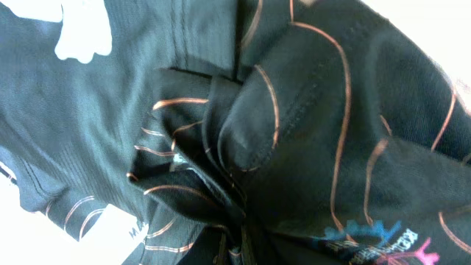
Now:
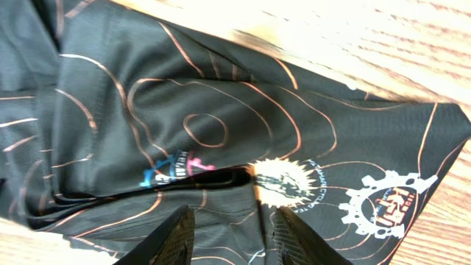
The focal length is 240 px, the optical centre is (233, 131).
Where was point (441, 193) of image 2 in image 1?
out of view
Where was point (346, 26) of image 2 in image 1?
out of view
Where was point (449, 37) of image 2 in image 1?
out of view
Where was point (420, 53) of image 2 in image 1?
out of view
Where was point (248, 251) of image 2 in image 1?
out of view
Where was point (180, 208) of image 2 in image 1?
on the gripper
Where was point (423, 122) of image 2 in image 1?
out of view
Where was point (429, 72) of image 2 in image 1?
out of view
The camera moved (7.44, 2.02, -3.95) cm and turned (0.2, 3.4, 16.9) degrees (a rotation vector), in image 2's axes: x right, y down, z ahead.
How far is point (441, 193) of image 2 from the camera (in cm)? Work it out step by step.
In image 1: out of view, so can't triangulate
Estimated depth ≈ 14.0 cm
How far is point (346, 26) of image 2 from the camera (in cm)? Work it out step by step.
In image 1: out of view, so can't triangulate
Estimated depth ≈ 11.7 cm
